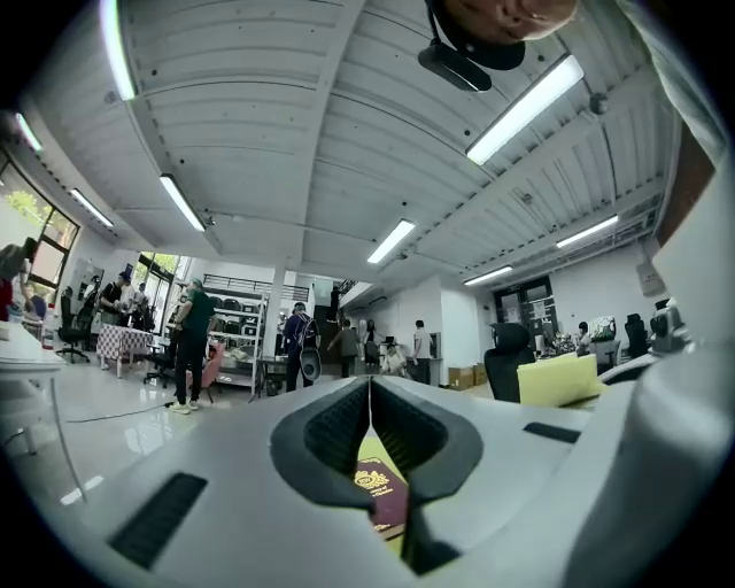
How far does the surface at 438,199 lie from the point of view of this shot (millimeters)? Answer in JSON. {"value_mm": 2035}
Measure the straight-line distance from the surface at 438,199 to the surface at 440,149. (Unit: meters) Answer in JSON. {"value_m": 0.724}
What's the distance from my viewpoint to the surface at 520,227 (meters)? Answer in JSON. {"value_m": 2.294}
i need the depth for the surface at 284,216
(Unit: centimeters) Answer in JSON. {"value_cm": 242.3}
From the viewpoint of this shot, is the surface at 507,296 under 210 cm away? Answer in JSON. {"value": false}
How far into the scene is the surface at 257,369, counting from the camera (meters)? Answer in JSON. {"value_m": 2.723}
